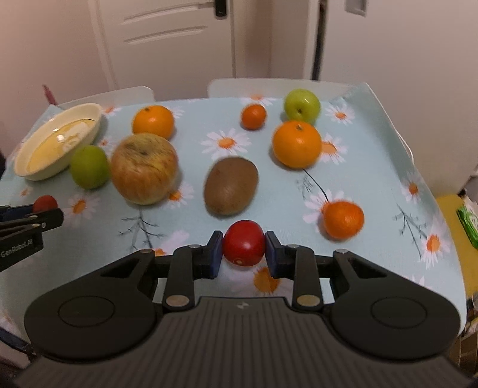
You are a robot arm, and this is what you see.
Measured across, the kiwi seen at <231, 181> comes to 2 inches.
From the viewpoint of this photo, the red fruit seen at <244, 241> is 5 inches away.
